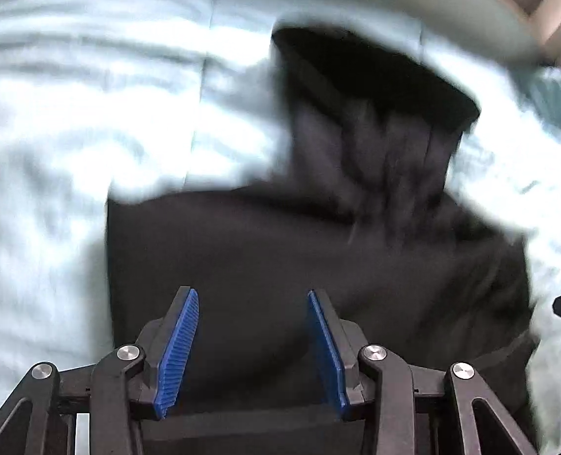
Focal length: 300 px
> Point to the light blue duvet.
(x=15, y=135)
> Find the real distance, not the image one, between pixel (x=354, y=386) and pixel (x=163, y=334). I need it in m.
Around 0.058 m.
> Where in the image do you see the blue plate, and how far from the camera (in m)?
Blue plate not visible.
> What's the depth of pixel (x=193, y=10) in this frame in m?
Around 0.312 m.
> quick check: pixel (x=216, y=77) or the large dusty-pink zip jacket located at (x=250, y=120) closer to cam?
Not found.
